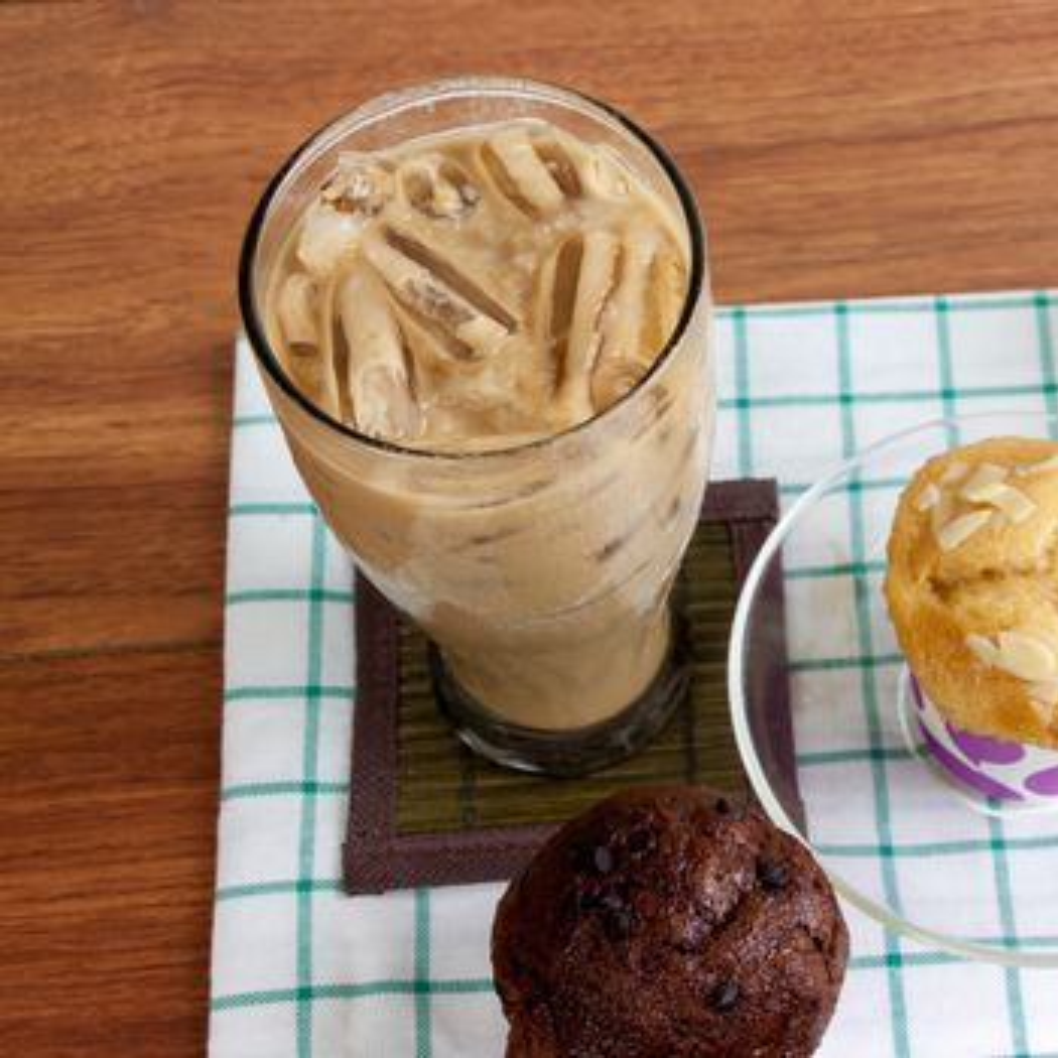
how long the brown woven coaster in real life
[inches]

Approximately 4.5 inches.

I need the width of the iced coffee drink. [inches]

Close to 3.4 inches.

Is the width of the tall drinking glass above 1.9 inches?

yep

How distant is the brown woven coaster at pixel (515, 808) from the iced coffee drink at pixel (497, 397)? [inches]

Looks like 4.8 inches.

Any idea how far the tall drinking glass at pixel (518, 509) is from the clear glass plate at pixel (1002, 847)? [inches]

Just about 6.0 inches.

